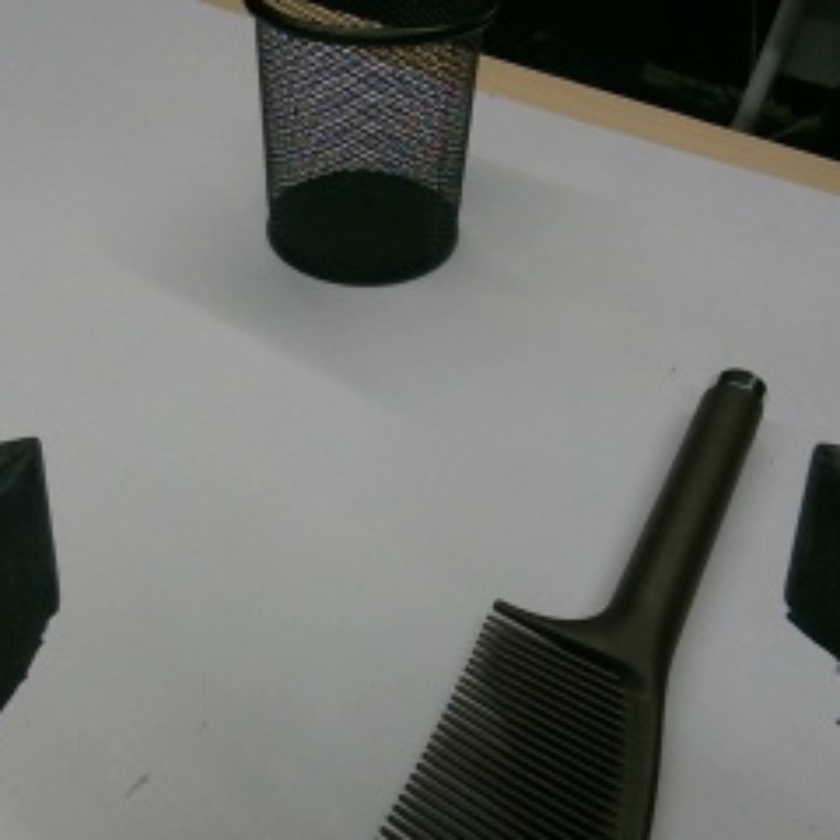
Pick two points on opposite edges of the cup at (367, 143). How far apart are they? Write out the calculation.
Actual span ≈ 7.6 cm
Endpoints: (264, 143), (467, 143)
Span in pixels = 467 − 264 = 203 px
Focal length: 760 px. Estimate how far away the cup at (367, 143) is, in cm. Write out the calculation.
Depth = focal length × actual span / span in pixels = 760 × 7.6 / 203 = 28.5 cm
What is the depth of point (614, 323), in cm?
29.3
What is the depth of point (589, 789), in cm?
16.6
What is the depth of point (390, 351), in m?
0.280
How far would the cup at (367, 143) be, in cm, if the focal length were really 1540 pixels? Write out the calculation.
Depth = focal length × actual span / span in pixels = 1540 × 7.6 / 203 = 57.7 cm
